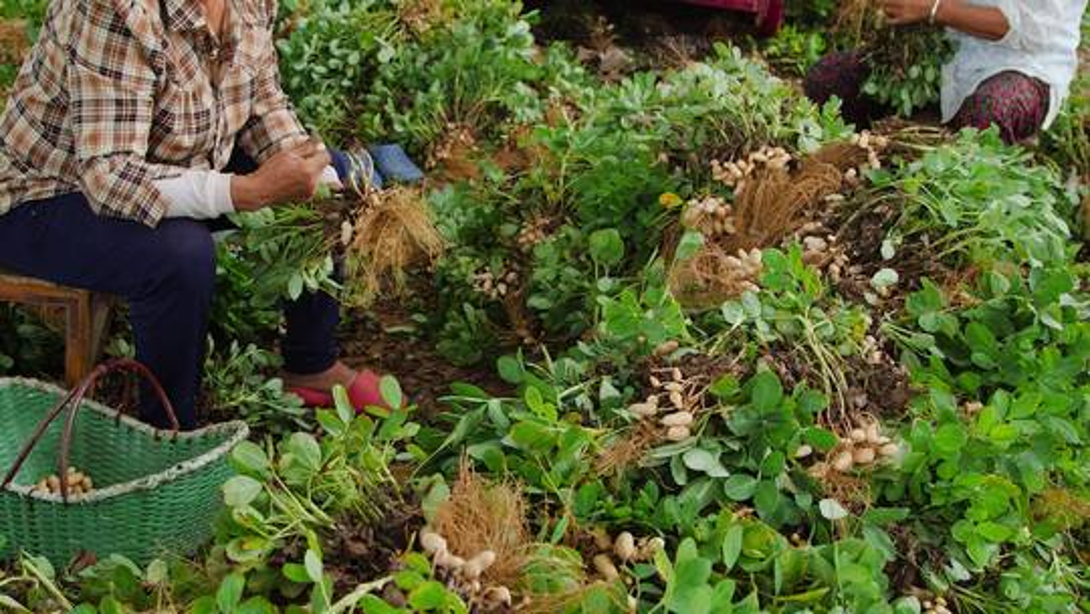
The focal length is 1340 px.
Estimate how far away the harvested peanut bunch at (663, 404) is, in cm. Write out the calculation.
Opposite edges: (633, 403), (685, 440)
Actual size ≈ 9.7 cm
Apparent size = √((685 - 633)² + (440 - 403)²) = 64 px
Depth = focal length · actual size / apparent size = 1340 · 9.7 / 64 = 203.1 cm
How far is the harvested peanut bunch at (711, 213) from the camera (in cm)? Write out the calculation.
Opposite edges: (680, 219), (735, 219)
Actual size ≈ 11.4 cm
Apparent size = 735 - 680 = 55 px
Depth = focal length · actual size / apparent size = 1340 · 11.4 / 55 = 277.7 cm
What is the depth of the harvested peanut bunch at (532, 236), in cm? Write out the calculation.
Opposite edges: (549, 216), (520, 250)
Actual size ≈ 10.9 cm
Apparent size = √((549 - 520)² + (250 - 216)²) = 45 px
Depth = focal length · actual size / apparent size = 1340 · 10.9 / 45 = 324.6 cm
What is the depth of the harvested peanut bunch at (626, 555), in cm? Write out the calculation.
Opposite edges: (592, 558), (663, 553)
Actual size ≈ 9.6 cm
Apparent size = √((663 - 592)² + (558 - 553)²) = 71 px
Depth = focal length · actual size / apparent size = 1340 · 9.6 / 71 = 181.2 cm
